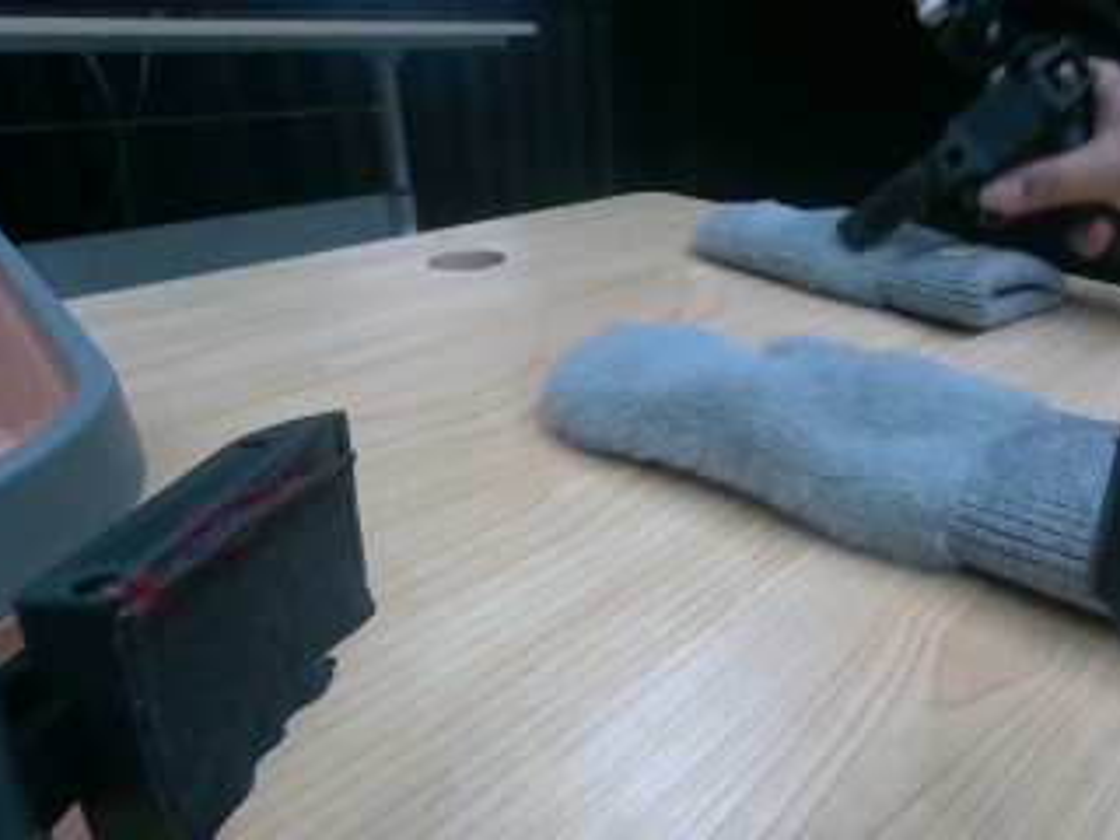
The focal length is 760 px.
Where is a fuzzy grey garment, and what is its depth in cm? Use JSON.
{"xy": [939, 278], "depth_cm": 37.5}
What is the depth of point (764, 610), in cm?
19.5
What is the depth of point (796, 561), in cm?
21.3
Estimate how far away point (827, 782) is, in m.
0.149
